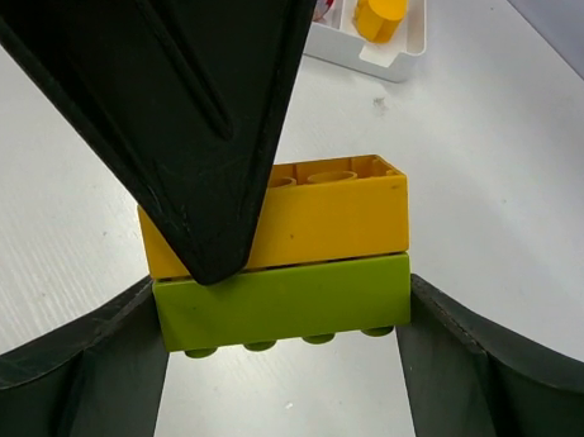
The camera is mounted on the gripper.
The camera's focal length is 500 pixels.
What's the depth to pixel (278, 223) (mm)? Roughly 119 mm from the viewpoint.
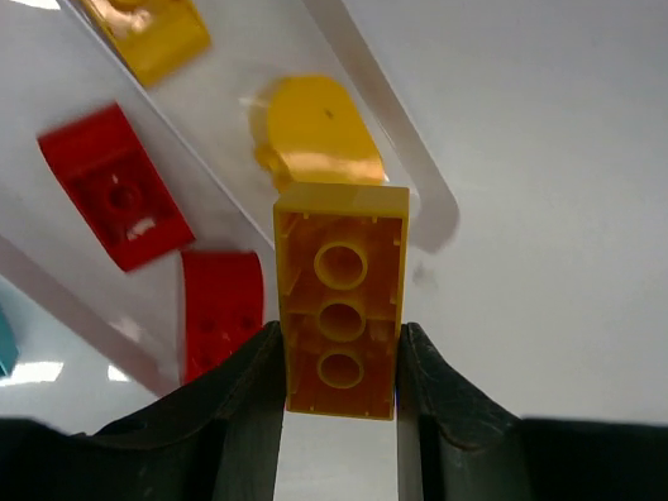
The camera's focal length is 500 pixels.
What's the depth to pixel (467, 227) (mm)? Roughly 284 mm from the viewpoint.
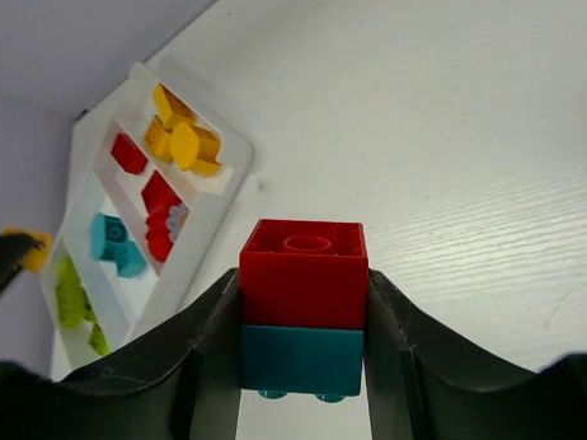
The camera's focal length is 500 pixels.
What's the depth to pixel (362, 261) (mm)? Roughly 124 mm from the viewpoint.
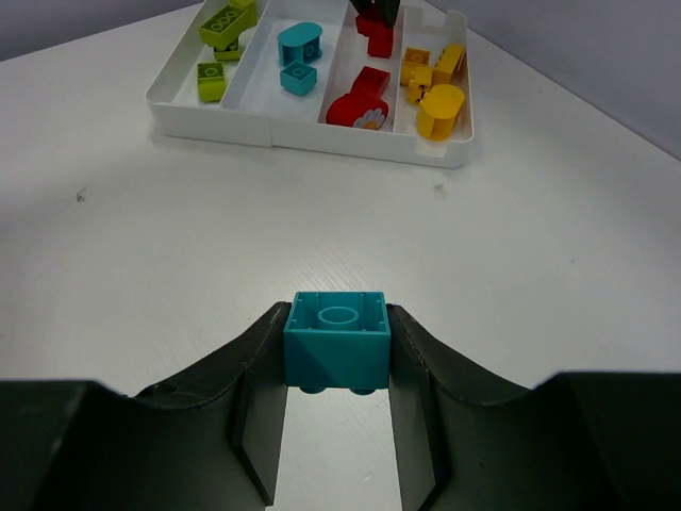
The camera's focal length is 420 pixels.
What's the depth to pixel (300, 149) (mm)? Roughly 452 mm from the viewpoint.
